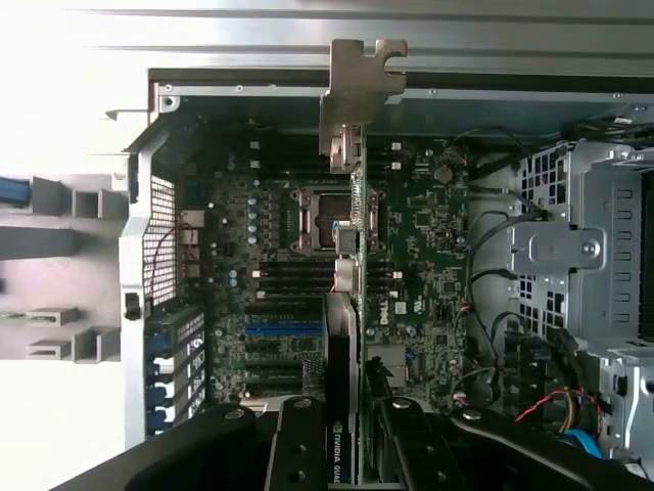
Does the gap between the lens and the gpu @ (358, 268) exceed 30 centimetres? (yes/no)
no
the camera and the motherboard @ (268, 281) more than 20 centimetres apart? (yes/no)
yes
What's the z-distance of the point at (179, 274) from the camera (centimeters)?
40.4 centimetres
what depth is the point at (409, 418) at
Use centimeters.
9.7 centimetres
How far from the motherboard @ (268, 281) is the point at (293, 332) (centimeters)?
6.2 centimetres
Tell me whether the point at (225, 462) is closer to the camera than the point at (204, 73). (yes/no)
yes
